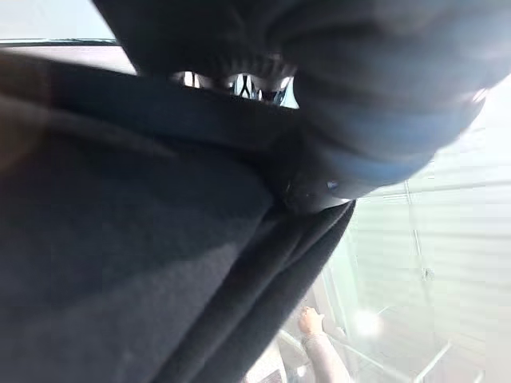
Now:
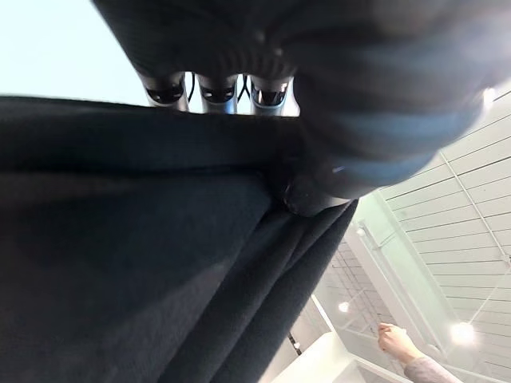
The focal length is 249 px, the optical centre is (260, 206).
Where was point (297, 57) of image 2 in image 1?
on the gripper
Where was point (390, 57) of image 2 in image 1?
on the gripper
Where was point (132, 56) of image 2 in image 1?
on the gripper
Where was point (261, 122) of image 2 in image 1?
moved
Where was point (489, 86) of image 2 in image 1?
on the gripper
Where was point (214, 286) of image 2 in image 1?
moved
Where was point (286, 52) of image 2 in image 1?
on the gripper
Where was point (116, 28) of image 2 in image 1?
on the gripper
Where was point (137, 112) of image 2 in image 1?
on the gripper
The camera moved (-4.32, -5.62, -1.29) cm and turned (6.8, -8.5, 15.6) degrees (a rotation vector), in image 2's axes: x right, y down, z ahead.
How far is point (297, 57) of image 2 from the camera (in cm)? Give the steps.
Match in image 1: it moves with the camera, so can't triangulate
Depth ~ 5.8 cm
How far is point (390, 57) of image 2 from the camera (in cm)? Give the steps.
Match in image 1: it moves with the camera, so can't triangulate
Depth ~ 5.5 cm
